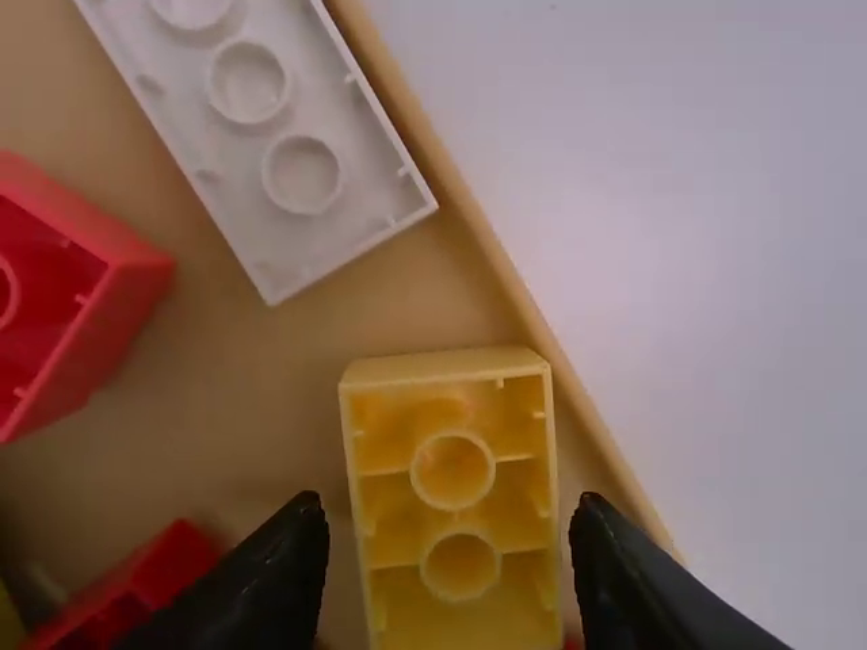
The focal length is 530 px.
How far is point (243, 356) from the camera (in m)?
0.098
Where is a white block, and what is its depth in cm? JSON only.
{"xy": [256, 129], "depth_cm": 8.4}
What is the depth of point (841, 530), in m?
0.117
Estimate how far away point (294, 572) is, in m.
0.076
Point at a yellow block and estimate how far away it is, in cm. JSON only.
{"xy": [454, 474], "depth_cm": 8.3}
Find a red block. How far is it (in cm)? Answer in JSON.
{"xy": [68, 298], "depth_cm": 7.8}
